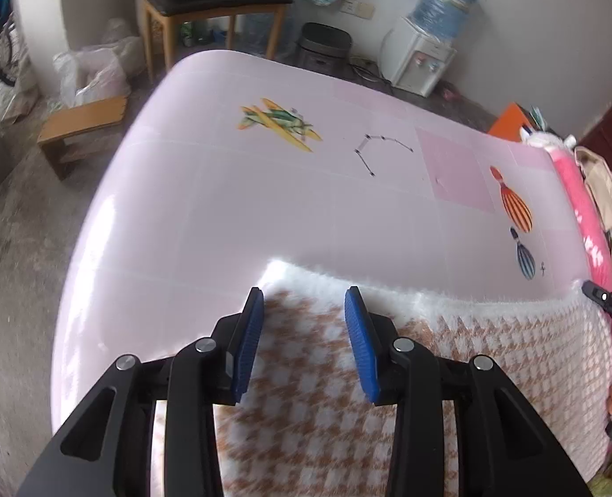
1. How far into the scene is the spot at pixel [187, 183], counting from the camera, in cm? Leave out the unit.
16.5
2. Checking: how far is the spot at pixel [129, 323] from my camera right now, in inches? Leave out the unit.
4.9
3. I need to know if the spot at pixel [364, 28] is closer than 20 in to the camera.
No
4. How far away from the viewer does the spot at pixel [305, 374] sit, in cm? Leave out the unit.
10.1
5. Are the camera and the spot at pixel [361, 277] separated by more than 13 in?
No
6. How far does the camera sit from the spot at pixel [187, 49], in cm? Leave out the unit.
95.0
